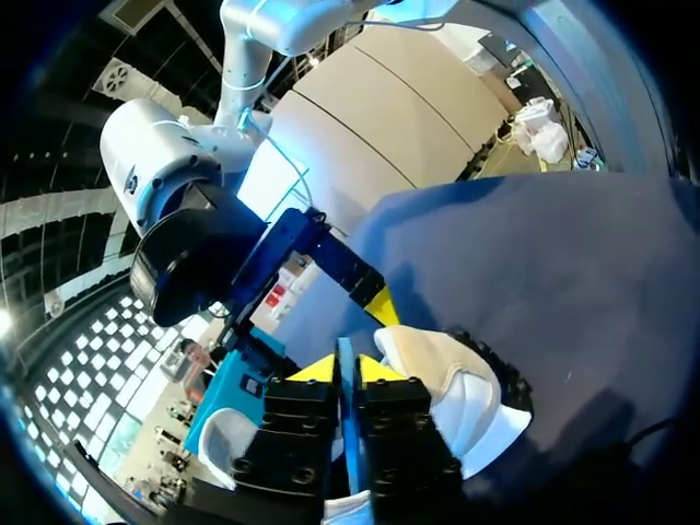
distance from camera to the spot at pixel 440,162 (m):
2.0
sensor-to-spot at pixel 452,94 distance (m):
1.7
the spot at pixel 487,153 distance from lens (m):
2.0
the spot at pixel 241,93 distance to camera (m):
0.4
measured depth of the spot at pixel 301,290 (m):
1.9
